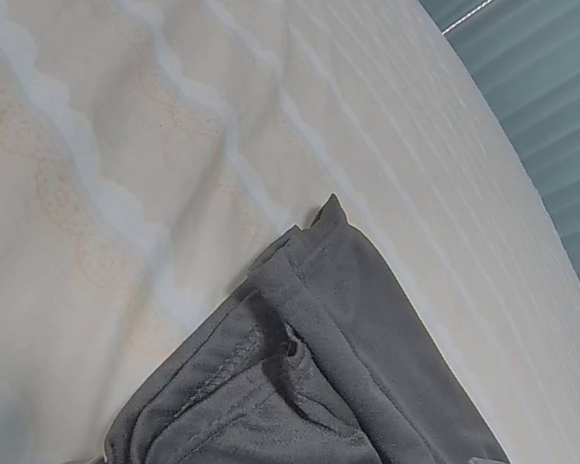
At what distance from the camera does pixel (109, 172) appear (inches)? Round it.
Roughly 6 in.
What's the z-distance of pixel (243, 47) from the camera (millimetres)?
Roughly 251 mm.
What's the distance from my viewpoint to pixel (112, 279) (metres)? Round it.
Roughly 0.13 m.
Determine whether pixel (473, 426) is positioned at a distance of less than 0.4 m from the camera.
Yes.
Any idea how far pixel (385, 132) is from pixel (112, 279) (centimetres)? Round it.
Roughly 30 cm.
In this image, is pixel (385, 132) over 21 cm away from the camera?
Yes.
